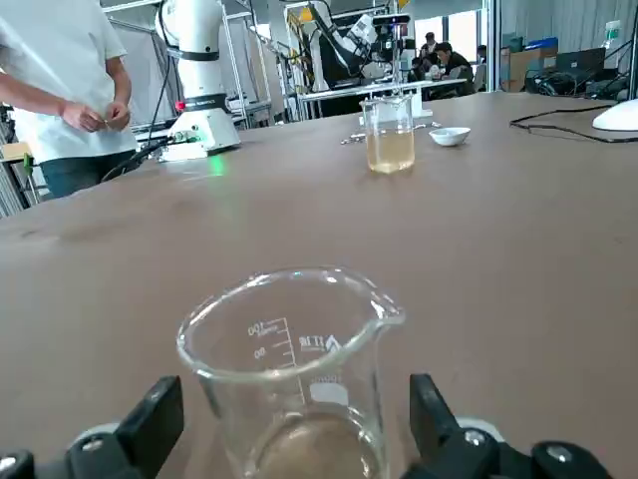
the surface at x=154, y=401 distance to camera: 4.7 inches.
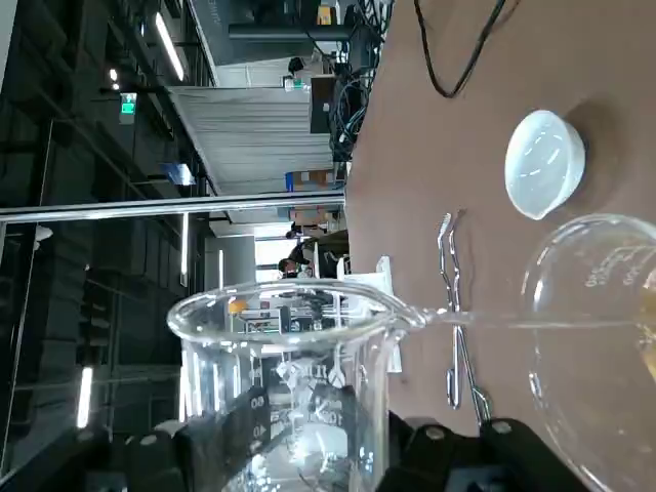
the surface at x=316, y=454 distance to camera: 3.9 inches.
